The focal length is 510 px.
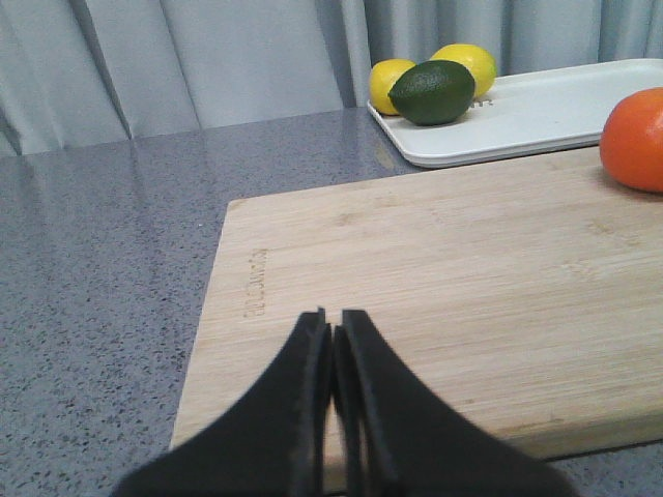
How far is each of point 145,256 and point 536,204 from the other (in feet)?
0.84

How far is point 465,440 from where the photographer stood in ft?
0.22

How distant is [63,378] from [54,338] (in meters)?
0.04

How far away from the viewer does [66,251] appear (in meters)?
0.37

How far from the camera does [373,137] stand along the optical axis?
1.767 ft

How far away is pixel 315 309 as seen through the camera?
0.23 m

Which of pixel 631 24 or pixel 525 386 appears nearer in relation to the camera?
pixel 525 386

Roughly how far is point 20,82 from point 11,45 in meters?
0.04

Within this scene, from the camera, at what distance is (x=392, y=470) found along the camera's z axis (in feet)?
0.20

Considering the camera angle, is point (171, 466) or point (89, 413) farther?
point (89, 413)

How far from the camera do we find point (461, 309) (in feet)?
0.73

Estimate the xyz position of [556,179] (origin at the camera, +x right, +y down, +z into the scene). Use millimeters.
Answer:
(148, -30, 338)

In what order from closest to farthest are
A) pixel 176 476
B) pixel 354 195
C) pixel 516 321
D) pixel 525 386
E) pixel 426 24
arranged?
pixel 176 476
pixel 525 386
pixel 516 321
pixel 354 195
pixel 426 24

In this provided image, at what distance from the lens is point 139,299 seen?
297 millimetres

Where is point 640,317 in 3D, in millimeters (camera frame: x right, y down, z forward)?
(122, 36, 203)

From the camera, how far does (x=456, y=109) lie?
0.52 meters

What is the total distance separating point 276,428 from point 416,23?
676 mm

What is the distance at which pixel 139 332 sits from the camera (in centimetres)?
26.6

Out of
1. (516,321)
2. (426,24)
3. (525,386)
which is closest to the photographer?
(525,386)

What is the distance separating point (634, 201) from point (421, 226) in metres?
0.12

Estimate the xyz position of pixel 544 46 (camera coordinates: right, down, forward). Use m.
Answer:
(0.287, -0.243, 0.693)

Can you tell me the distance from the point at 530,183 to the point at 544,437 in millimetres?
209

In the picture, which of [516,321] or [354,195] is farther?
[354,195]
